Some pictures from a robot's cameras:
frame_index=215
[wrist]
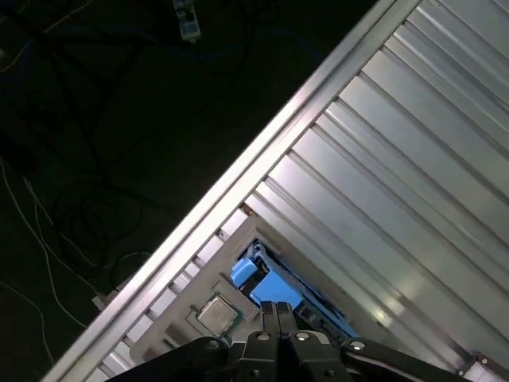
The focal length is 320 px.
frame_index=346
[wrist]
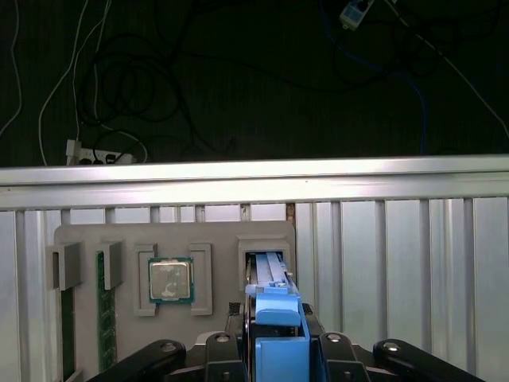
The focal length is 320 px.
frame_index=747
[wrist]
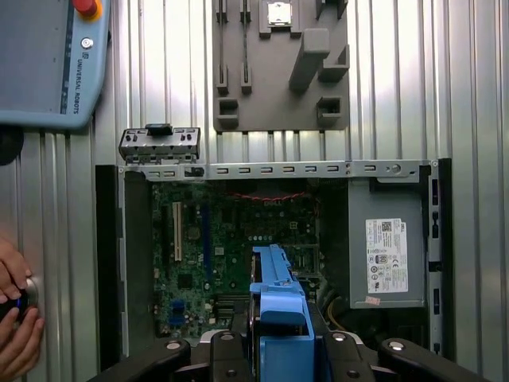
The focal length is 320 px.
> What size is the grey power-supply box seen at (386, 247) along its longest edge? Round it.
Maybe 12 centimetres.
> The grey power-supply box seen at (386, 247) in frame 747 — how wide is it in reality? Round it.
I'd put it at 8 centimetres.
